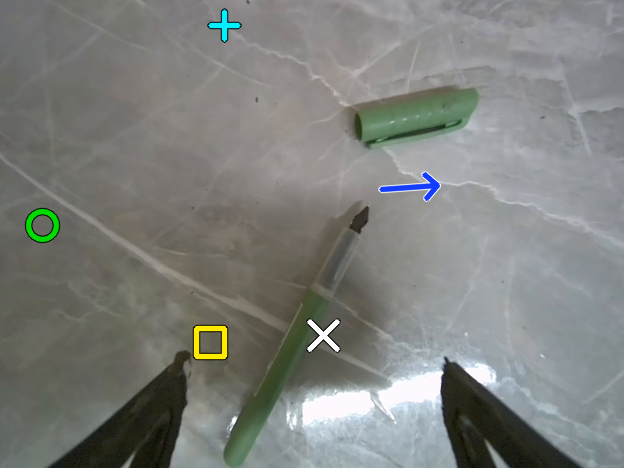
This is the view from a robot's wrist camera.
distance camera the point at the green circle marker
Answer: 0.122 metres
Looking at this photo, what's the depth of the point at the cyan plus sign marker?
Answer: 0.128 metres
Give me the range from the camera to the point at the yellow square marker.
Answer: 0.124 metres
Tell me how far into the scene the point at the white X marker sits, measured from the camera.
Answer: 0.126 metres
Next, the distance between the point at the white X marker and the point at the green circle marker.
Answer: 0.139 metres
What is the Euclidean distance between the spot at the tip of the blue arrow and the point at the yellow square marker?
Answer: 0.131 metres
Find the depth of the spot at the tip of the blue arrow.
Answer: 0.130 metres
